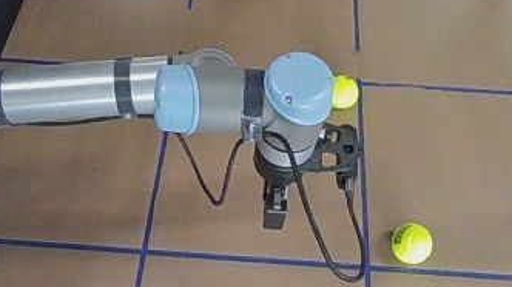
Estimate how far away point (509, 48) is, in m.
1.291
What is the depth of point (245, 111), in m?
0.610
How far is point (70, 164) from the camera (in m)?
1.122
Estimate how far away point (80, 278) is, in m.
0.996
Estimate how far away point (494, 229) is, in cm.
104.6
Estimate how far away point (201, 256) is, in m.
1.014
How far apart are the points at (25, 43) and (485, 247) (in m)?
1.049
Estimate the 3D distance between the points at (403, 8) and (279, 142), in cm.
82.3
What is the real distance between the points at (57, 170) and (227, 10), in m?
0.532
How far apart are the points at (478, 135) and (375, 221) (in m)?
0.299
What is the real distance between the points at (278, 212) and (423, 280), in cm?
39.1
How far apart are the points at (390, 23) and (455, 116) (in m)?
0.274
